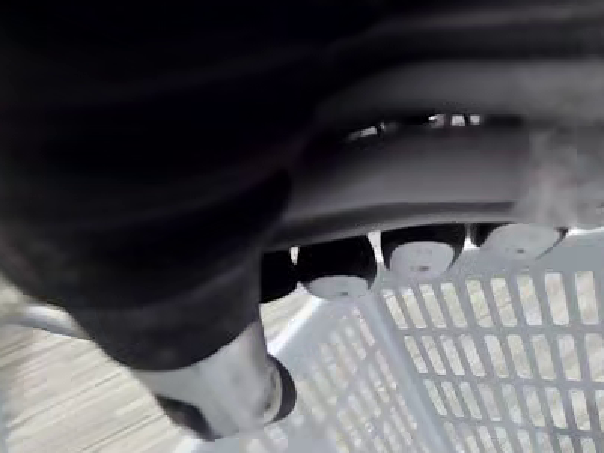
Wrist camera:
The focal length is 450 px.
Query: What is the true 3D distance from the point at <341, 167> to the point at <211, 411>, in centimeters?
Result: 5.2 centimeters
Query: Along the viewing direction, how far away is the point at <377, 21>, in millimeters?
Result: 64 millimeters
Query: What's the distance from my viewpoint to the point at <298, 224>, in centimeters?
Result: 7.6 centimeters
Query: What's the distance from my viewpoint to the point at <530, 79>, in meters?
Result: 0.066 meters
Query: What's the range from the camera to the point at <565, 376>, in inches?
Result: 9.9 inches
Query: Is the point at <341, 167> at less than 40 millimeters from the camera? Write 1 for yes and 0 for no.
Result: 0
